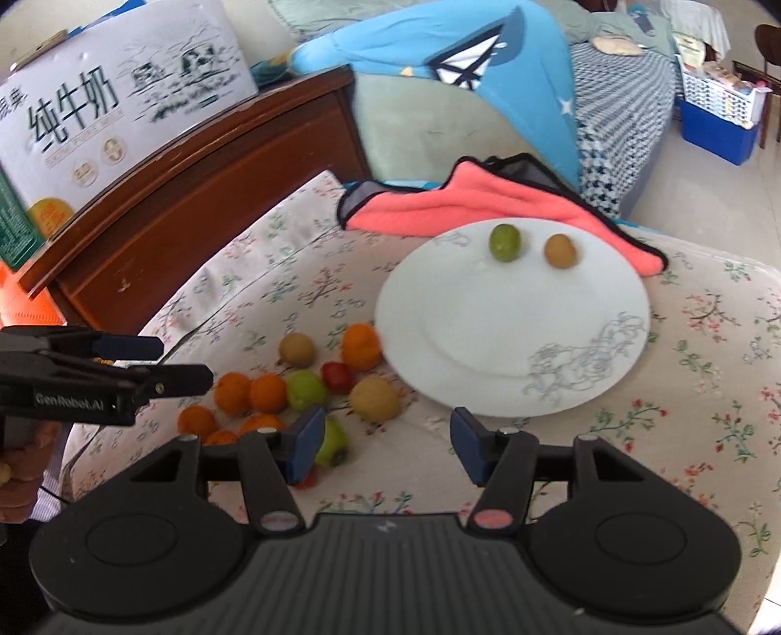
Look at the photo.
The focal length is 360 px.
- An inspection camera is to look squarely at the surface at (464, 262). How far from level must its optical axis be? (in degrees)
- 80°
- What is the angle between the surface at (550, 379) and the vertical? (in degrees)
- 72°
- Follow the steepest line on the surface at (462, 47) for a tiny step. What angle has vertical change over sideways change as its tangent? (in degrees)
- 84°
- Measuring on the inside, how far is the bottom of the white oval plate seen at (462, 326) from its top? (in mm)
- 13 millimetres
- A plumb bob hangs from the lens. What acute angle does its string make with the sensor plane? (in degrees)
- 42°
